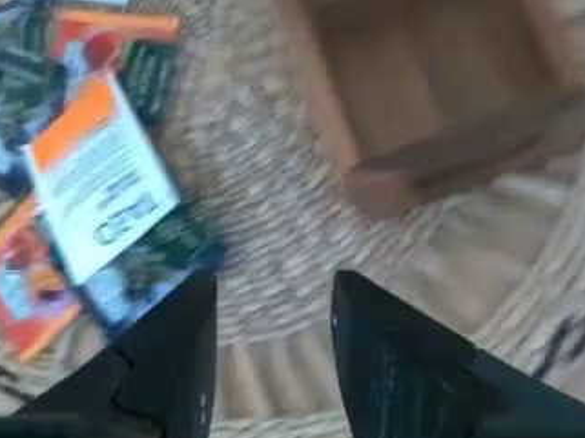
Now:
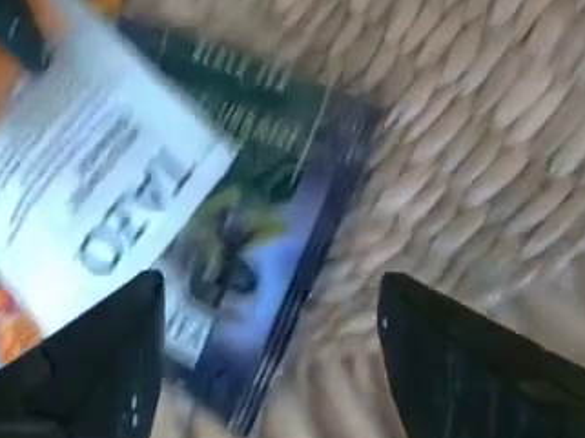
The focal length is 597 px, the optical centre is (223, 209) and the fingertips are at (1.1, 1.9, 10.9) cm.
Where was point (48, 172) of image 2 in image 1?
[92, 187]
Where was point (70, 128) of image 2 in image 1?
[108, 167]
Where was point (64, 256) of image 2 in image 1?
[88, 231]
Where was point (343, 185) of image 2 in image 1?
[209, 270]
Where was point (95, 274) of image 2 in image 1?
[100, 245]
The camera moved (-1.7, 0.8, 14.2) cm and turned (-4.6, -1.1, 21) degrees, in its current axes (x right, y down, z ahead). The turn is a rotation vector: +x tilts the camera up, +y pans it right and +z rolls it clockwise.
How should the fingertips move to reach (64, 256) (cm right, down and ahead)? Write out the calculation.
Match in image 1: (88, 231)
Lens distortion: small
Without the rotation = (88, 231) rotated by (4.6, 1.1, -21) degrees = (108, 229)
Parallax in x = 108 − 64 = 44 px
Pixels from centre = 108 − 223 = -115 px
Depth = (focal length × move right − pixels from centre × move ahead) ÷ parallax = (597 × (-1.7) − (-115) × 14.2) ÷ 44 = (-1014.9 − (-1633)) ÷ 44 = 618.1 ÷ 44 = 14.0 cm
Right of the camera = (x − centre x) × depth ÷ focal length = (64 − 223) × 14.0 ÷ 597 = -3.7 cm
Down from the camera = (y − centre y) × depth ÷ focal length = (256 − 209) × 14.0 ÷ 597 = 1.1 cm
From the fingertips = (right, down, depth) − fingertips = (-3.7, 1.1, 14.0) − (1.1, 1.9, 10.9) = (-4.8, -0.8, 3.1) cm
Between the fingers? no
